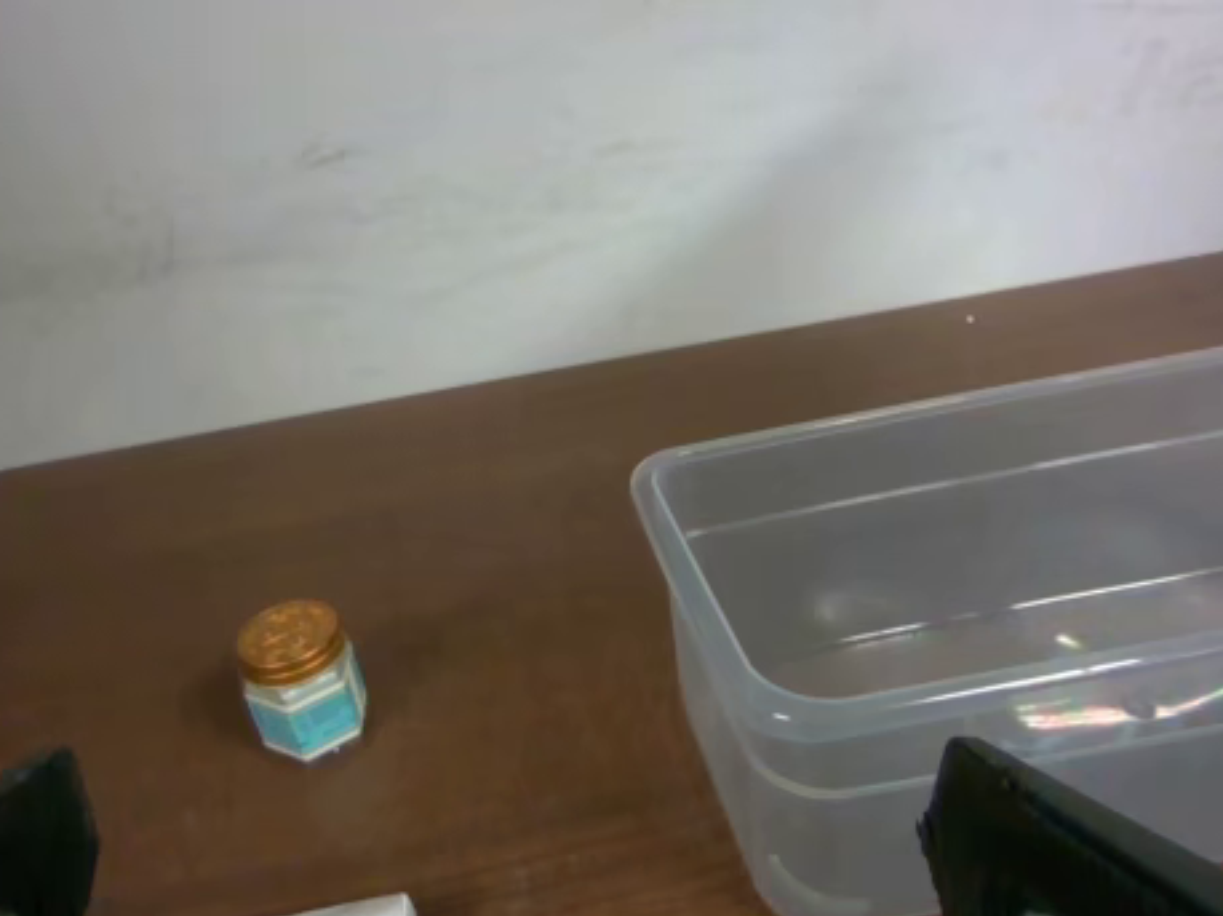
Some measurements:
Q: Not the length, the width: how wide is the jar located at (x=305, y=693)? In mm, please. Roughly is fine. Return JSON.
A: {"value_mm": 41}
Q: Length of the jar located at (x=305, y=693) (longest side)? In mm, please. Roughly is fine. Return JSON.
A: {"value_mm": 59}
